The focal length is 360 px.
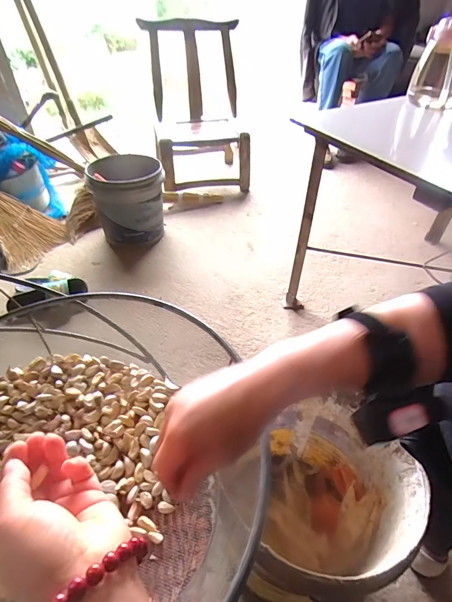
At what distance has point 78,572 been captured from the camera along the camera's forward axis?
19.6cm

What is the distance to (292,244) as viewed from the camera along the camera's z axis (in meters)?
1.256

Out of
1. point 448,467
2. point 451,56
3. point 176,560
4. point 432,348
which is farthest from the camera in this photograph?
point 451,56

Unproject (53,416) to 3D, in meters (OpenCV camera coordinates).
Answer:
(-0.228, 0.154, 0.476)

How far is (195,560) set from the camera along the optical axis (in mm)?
404

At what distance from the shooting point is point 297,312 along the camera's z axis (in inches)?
45.29

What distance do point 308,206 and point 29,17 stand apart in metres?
1.336

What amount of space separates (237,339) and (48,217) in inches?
36.76

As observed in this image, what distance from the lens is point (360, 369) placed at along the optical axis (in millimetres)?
276

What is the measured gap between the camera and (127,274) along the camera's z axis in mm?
1251

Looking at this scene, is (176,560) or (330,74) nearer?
(176,560)

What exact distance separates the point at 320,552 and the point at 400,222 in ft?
4.562

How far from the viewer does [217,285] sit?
1.220 metres

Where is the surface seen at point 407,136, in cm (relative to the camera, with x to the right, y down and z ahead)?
(50.4, -45.6, 99.8)

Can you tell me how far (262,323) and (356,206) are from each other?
96.0cm

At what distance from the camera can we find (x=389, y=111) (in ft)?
3.106

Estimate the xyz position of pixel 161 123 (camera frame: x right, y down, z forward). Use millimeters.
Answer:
(-305, -843, 1706)

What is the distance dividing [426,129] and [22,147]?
136.3 centimetres

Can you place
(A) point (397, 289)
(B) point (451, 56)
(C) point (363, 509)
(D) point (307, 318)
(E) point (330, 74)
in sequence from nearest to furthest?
(C) point (363, 509) < (B) point (451, 56) < (D) point (307, 318) < (A) point (397, 289) < (E) point (330, 74)

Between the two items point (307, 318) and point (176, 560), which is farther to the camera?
point (307, 318)

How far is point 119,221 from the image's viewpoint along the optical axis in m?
1.276

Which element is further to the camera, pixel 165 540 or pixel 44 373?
pixel 44 373

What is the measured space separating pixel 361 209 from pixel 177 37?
3.633 feet
